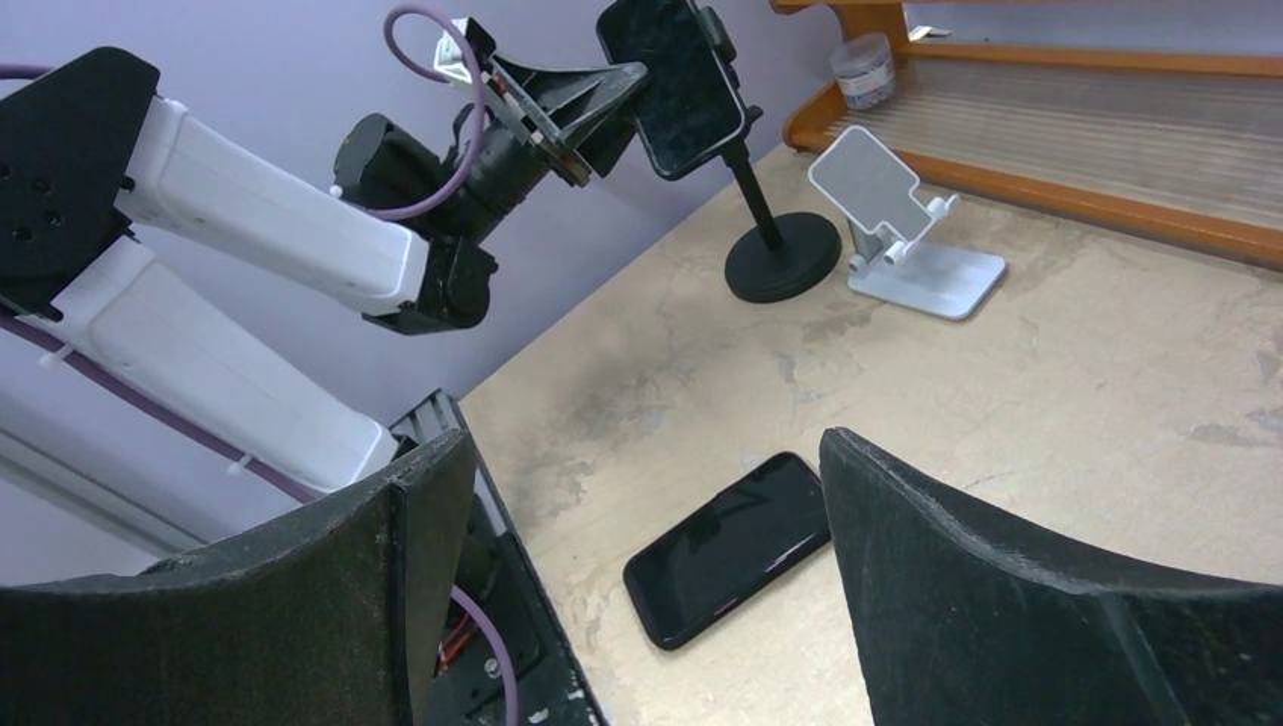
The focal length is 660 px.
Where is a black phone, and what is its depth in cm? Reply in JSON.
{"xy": [687, 106], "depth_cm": 46.2}
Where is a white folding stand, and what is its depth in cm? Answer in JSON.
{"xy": [932, 279], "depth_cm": 51.4}
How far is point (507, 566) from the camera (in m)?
0.525
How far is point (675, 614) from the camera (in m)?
0.423
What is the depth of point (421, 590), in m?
0.115
